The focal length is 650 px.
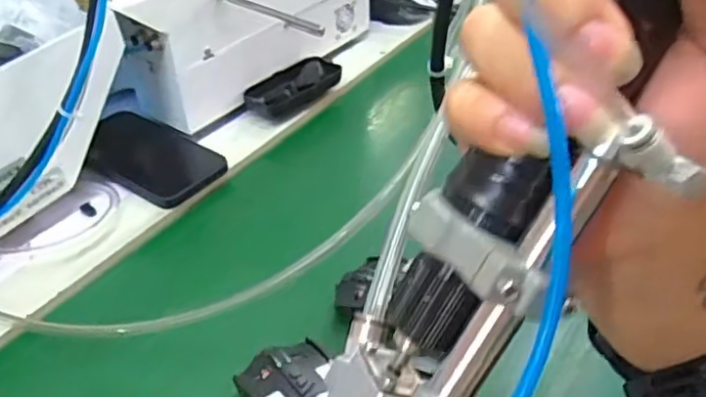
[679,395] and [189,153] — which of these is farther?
[189,153]

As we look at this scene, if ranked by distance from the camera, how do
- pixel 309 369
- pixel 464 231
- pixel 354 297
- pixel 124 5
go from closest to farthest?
1. pixel 464 231
2. pixel 309 369
3. pixel 354 297
4. pixel 124 5

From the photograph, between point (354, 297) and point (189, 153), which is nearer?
point (354, 297)

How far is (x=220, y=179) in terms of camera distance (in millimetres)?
603

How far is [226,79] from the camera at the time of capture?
0.64 m

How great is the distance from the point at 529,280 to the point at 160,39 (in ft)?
1.57

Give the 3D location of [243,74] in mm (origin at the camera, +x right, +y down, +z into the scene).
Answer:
(-110, -124, 655)

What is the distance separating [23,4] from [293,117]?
0.27 m

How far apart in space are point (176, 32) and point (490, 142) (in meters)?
0.45

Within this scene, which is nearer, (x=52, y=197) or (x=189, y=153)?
(x=52, y=197)

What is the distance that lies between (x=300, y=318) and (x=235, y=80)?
24.8 cm

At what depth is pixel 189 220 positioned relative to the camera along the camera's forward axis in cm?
58.9

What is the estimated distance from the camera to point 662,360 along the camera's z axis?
10.39 inches

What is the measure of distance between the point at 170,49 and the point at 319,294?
0.832 feet

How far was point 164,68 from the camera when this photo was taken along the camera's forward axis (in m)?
0.61

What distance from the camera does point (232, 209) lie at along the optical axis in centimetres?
63.5

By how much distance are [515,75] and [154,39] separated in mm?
465

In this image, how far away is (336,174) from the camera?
2.795 ft

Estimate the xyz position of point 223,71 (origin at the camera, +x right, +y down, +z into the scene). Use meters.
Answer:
(-0.126, -0.123, 0.634)

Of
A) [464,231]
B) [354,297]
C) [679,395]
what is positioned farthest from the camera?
[354,297]

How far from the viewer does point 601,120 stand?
6.47 inches

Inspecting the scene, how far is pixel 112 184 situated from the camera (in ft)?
1.94

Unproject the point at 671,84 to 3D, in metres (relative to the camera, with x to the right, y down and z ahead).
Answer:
(0.085, -0.030, 0.174)
